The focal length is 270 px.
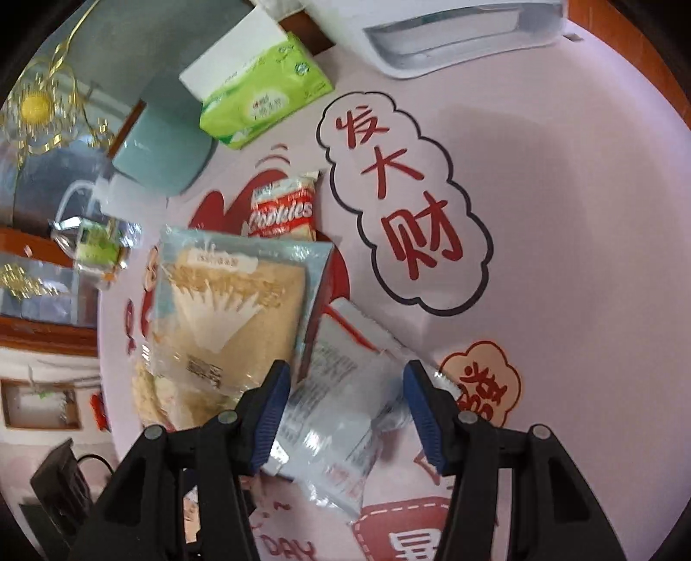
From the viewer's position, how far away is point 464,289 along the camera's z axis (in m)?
0.14

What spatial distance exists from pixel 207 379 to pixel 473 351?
0.552 feet

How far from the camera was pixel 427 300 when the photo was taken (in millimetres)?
147

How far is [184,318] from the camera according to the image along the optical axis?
166mm

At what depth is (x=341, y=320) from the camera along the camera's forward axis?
6.27 inches

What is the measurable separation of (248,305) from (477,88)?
243 mm

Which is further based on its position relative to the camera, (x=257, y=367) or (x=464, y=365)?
(x=257, y=367)

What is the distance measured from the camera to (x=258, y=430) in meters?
0.07

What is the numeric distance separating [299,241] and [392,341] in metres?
0.09

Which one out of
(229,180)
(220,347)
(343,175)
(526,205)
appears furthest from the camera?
(229,180)

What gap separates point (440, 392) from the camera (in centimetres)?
9.2

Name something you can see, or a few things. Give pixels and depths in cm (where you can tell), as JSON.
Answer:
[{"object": "green tissue pack", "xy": [259, 90], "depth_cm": 18.3}, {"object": "teal canister", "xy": [160, 146], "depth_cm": 21.6}, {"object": "white appliance", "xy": [453, 39]}, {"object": "white-silver packet", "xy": [341, 414]}]

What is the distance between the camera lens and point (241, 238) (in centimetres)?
16.3

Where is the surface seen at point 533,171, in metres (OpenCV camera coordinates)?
(0.122, -0.082, 0.125)

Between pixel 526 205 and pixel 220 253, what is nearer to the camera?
pixel 526 205

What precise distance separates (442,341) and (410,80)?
0.22 m

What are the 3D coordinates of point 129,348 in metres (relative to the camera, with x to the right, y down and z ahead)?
(-0.357, 0.086, 0.318)

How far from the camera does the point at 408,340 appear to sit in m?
0.15
